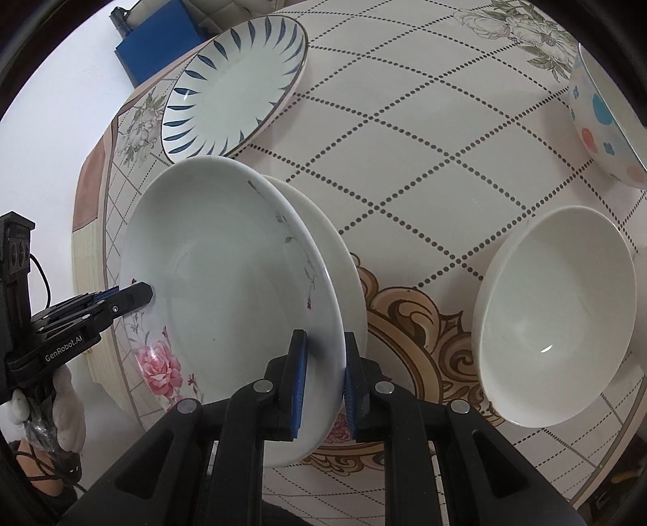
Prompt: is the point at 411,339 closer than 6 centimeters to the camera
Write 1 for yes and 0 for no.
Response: 0

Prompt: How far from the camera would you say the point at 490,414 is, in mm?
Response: ~132 millimeters

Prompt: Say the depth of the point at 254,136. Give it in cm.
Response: ~15.8 centimeters

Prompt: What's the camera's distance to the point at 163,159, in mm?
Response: ~236 millimeters

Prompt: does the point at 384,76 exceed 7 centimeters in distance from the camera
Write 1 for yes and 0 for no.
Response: 1

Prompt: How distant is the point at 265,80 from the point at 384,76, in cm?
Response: ~11.0 centimeters

